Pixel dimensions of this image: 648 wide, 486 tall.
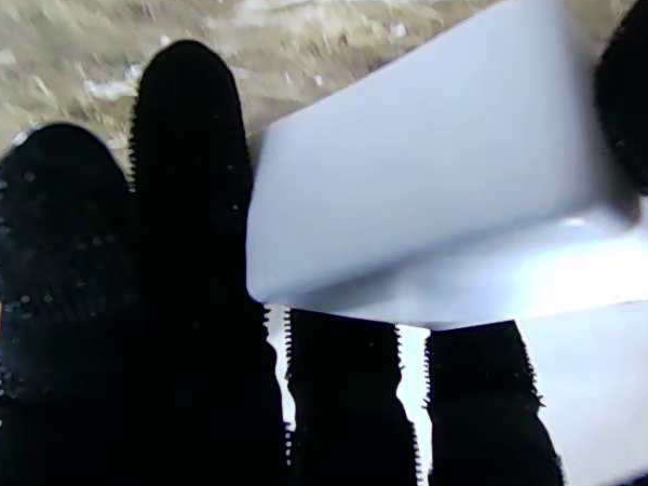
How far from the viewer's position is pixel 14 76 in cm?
23.3

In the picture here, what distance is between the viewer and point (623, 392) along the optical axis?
680 mm

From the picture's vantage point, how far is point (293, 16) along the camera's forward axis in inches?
8.00

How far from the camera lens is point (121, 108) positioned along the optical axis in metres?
0.263

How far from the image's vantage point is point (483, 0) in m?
0.200

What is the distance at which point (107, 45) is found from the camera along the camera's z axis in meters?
0.216

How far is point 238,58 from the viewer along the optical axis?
22.8cm

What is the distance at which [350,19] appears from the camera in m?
0.207

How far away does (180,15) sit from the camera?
0.200 metres
